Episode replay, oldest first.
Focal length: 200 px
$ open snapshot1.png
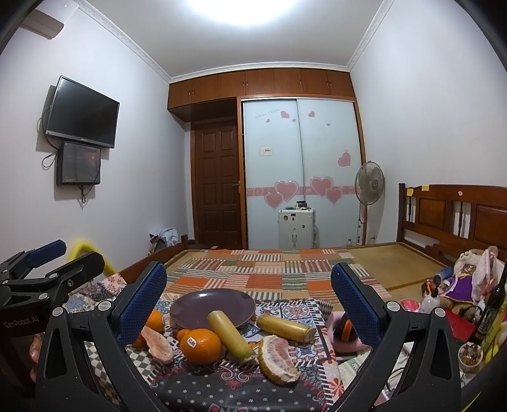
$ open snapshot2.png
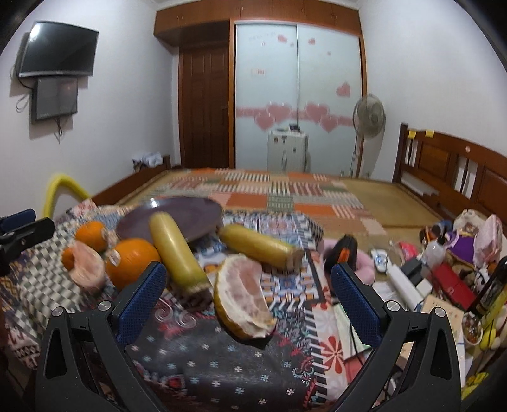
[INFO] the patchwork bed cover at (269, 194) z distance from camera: 3.3 feet
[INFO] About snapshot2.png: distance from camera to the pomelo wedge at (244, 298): 0.6 feet
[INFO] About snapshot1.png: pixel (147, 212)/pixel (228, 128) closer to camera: Pixel (147, 212)
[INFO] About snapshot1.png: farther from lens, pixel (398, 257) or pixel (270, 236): Pixel (270, 236)
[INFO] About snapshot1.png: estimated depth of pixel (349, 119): 6.7 feet
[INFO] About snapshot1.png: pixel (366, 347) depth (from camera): 1.3 feet
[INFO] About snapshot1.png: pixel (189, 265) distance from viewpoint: 4.0 feet
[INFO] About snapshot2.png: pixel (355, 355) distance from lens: 0.4 feet
